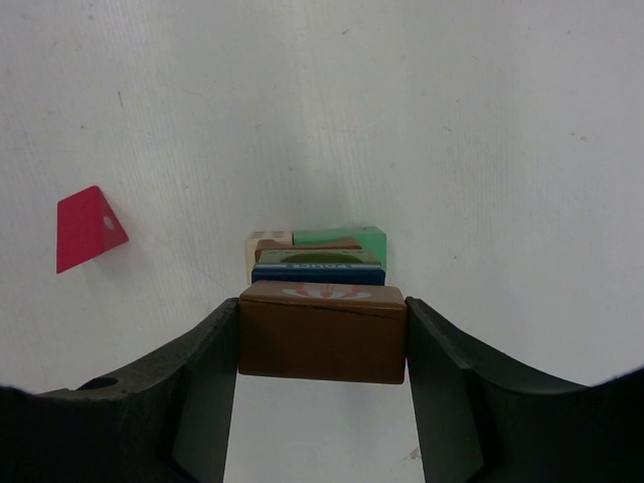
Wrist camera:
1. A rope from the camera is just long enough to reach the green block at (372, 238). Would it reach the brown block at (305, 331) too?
yes
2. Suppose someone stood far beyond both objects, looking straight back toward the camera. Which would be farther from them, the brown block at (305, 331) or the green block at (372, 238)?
the brown block
